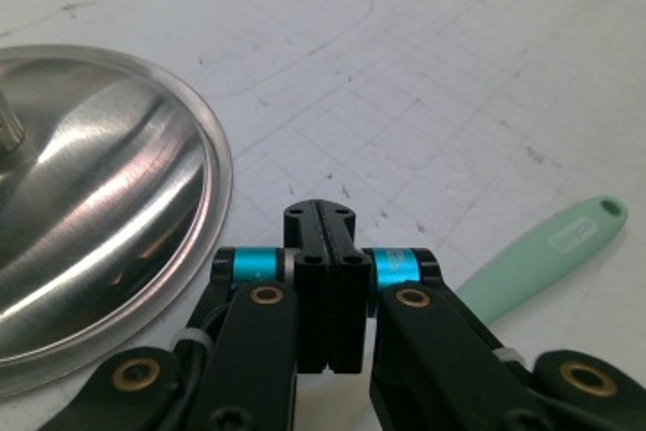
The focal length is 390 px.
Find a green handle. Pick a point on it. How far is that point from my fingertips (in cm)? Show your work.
Where the fingertips would meet: pixel (311, 241), depth ~ 11.4 cm
Green handle: pixel (558, 245), depth ~ 14.1 cm
Forward = object depth - fingertip depth = 14.1 - 11.4 = 2.7 cm
Right of the fingertips ~ 9.3 cm
Down from the fingertips ~ 0.3 cm
Total distance = sqrt(forward**2 + right**2 + down**2) = sqrt(2.7**2 + 9.3**2 + 0.3**2) = 9.7 cm
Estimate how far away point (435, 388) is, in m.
0.049
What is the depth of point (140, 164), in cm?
14.0
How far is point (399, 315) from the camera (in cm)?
6.4
